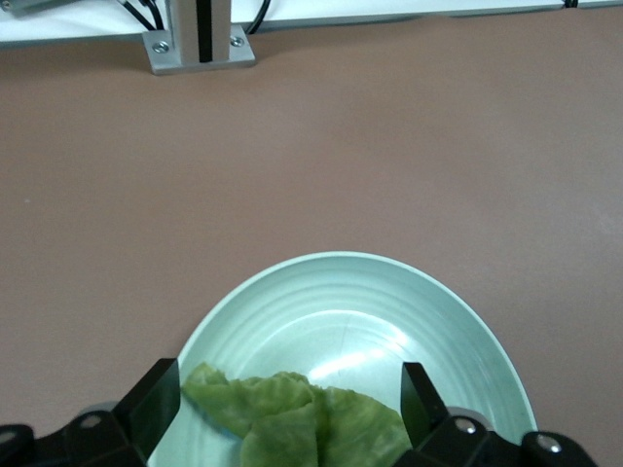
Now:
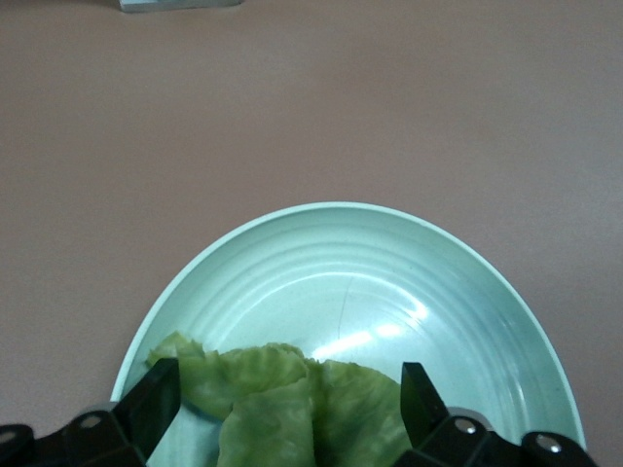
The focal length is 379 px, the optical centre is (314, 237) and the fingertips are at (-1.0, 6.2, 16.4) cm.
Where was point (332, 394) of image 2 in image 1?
[333, 416]
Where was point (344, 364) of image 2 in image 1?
[343, 390]
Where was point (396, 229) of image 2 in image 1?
[389, 273]
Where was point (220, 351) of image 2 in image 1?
[240, 379]
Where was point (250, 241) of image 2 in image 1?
[265, 285]
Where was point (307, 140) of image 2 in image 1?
[312, 190]
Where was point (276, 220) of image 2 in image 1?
[287, 267]
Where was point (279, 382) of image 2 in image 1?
[289, 406]
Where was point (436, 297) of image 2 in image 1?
[422, 332]
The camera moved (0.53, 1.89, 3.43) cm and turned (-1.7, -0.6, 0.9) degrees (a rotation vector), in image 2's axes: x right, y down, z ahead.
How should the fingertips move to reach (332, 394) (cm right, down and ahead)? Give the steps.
Match in image 1: (333, 416)
Lens distortion: small
Without the rotation = (333, 416) rotated by (1.7, 0.6, -0.9) degrees = (339, 402)
Disparity in y = 402 − 394 = 8 px, too small to triangulate
Estimated depth ≈ 15.8 cm
Right of the camera = (x − centre x) × depth / focal length = (332 − 314) × 15.8 / 379 = 0.8 cm
Down from the camera = (y − centre y) × depth / focal length = (394 − 237) × 15.8 / 379 = 6.5 cm
Offset = (right, down, depth) − fingertips = (0.8, 6.5, 15.8) − (-1.0, 6.2, 16.4) = (1.8, 0.3, -0.6) cm
Would closing now pinch that exact spot? yes
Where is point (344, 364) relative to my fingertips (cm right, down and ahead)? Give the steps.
Match in image 1: (343, 390)
Lens distortion: small, but the point shifts too little to triangulate reliably
Estimated depth ≈ 16.5 cm
Right of the camera = (x − centre x) × depth / focal length = (344 − 314) × 16.5 / 379 = 1.3 cm
Down from the camera = (y − centre y) × depth / focal length = (364 − 237) × 16.5 / 379 = 5.5 cm
Offset = (right, down, depth) − fingertips = (1.3, 5.5, 16.5) − (-1.0, 6.2, 16.4) = (2.3, -0.7, 0.1) cm
Would closing now pinch that exact spot? maybe
